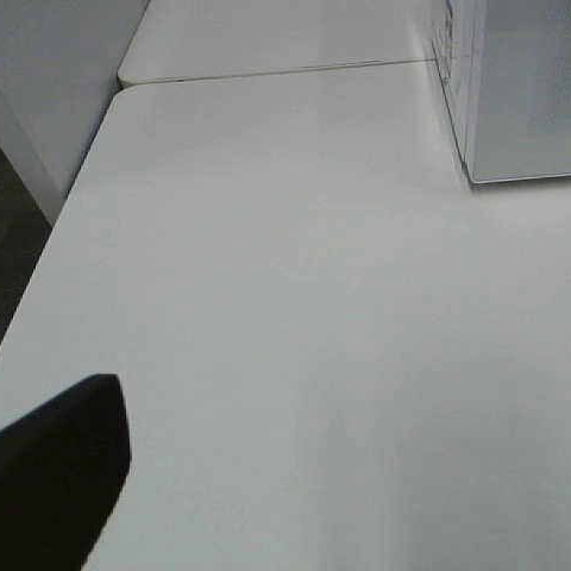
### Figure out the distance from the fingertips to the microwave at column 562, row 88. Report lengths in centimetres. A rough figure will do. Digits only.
38

